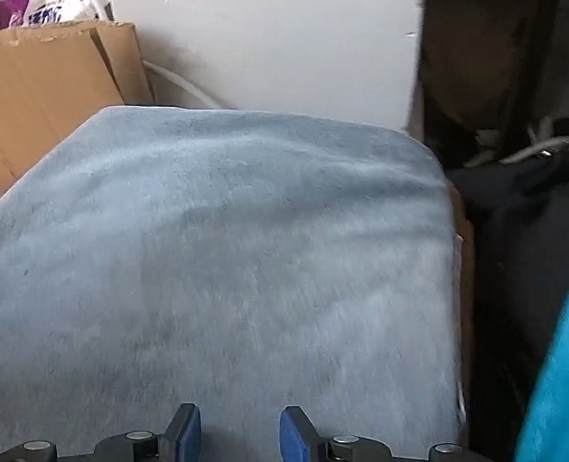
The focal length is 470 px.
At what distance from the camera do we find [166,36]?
0.325m

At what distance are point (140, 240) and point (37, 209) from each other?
8.6 centimetres

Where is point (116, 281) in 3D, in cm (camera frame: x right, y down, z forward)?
(-6.7, 1.9, 18.2)

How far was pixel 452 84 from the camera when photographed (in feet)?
1.770

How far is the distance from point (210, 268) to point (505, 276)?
191 millimetres

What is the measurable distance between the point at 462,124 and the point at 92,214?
18.67 inches

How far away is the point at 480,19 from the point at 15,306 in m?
0.552

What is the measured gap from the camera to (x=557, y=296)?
233 mm

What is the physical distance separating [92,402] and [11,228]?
0.431 feet

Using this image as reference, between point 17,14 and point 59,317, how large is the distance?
16.61 inches

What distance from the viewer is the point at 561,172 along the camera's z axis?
33.6 cm

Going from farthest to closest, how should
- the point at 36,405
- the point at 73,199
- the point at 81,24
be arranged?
1. the point at 81,24
2. the point at 73,199
3. the point at 36,405

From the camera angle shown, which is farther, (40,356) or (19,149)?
(19,149)

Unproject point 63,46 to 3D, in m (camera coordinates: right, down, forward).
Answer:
(-0.164, -0.148, 0.318)

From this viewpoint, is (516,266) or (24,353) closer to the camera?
(24,353)

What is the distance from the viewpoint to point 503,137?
45.9 centimetres

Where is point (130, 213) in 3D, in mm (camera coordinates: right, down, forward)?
(-75, -10, 226)

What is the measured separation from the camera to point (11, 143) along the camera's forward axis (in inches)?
16.00

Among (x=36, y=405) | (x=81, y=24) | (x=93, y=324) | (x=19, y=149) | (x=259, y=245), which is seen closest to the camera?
(x=36, y=405)

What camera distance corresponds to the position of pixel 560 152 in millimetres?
383

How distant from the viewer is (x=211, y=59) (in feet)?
1.083

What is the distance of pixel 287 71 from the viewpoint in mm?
325

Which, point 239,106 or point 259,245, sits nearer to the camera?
point 259,245
